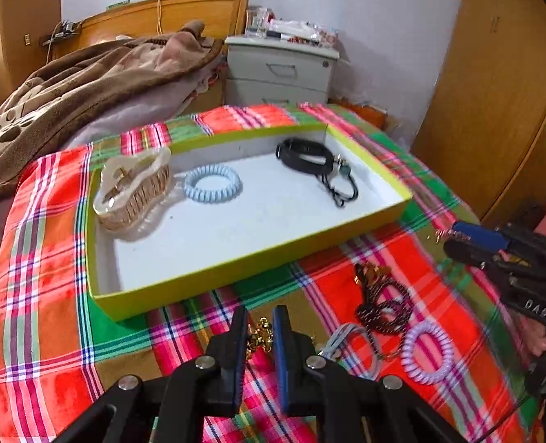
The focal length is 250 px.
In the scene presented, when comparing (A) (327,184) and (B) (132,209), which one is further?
(A) (327,184)

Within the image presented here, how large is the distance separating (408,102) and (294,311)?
143.6 centimetres

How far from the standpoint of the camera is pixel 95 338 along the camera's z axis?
0.122 metres

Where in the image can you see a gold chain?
[259, 337]

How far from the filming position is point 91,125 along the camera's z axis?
15.14 inches

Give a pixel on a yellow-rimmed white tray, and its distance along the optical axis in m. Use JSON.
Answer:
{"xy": [222, 268], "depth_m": 0.145}

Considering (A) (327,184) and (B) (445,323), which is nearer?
(B) (445,323)

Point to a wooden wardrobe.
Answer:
(508, 91)

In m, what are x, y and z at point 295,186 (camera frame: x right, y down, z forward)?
(0.022, -0.035, 0.251)

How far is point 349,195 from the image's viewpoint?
0.836 ft

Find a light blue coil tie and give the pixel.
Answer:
(213, 182)

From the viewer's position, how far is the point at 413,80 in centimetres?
105.2

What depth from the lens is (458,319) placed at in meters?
0.170

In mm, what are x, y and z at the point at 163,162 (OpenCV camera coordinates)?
(-94, -53, 199)

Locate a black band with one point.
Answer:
(306,156)

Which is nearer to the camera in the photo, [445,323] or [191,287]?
[191,287]

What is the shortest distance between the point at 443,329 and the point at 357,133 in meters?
0.313

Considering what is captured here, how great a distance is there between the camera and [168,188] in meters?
0.227

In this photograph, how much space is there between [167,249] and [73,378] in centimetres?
12.2

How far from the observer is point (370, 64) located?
3.474 ft

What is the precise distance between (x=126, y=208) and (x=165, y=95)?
52.0 centimetres

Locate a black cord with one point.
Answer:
(338, 188)

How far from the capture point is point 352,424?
44mm
